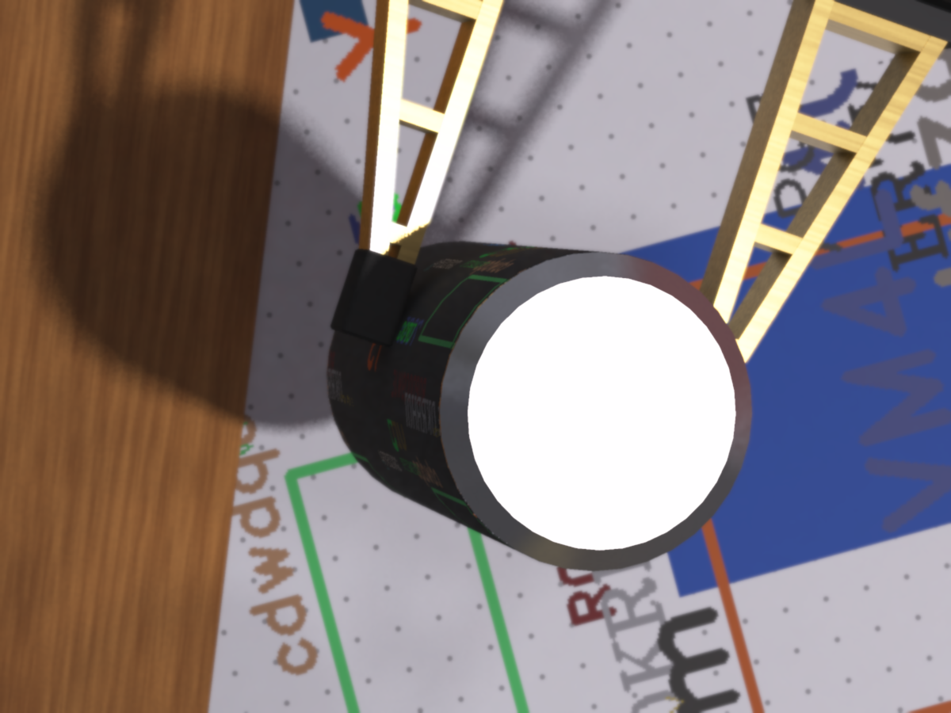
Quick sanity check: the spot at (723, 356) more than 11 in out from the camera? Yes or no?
Yes.
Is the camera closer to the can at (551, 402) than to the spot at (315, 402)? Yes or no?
Yes.
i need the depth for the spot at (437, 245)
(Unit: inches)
29.2
